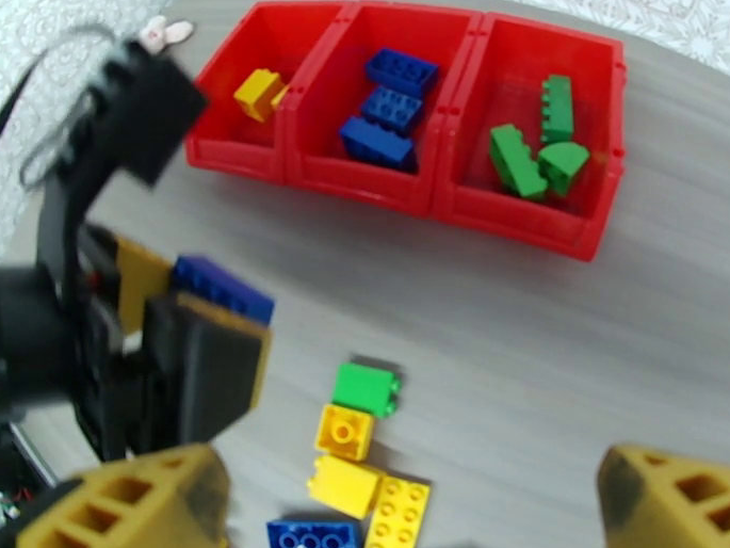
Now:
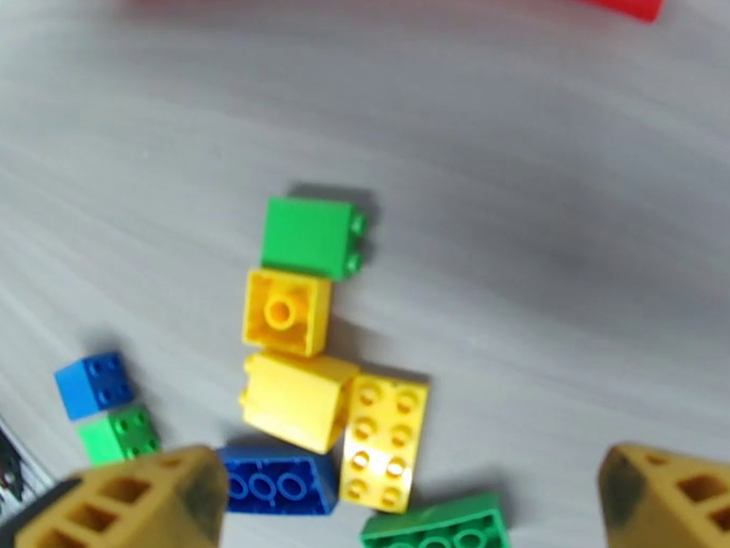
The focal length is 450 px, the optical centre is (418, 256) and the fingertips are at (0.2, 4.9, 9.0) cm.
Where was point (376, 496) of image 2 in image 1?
out of view
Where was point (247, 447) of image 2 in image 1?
[301, 516]
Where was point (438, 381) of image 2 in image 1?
[437, 485]
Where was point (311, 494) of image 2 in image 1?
out of view
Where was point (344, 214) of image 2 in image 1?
[388, 378]
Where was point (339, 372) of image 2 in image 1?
[376, 472]
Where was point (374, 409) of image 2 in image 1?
[394, 497]
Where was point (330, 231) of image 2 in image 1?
[378, 387]
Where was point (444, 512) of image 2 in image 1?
out of view
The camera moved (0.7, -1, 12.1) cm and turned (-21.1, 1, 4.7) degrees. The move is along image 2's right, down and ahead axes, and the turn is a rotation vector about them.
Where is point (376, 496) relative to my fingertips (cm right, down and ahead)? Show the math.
Match in image 1: out of view, so can't triangulate
Depth ~ 18.1 cm
Right of the camera ~ -1.9 cm
Down from the camera ~ 10.9 cm
Offset = (right, down, depth) - fingertips = (-1.9, 10.9, 18.1) - (0.2, 4.9, 9.0) = (-2.1, 6.0, 9.1) cm
Would the fingertips close on that exact spot? no
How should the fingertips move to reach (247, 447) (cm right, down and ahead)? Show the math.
Match in image 1: (301, 516)
Lens distortion: too large to triangulate
Depth ~ 19.7 cm
Right of the camera ~ -8.6 cm
Down from the camera ~ 9.6 cm
Offset = (right, down, depth) - fingertips = (-8.6, 9.6, 19.7) - (0.2, 4.9, 9.0) = (-8.8, 4.7, 10.7) cm
Would the fingertips close on that exact spot? no
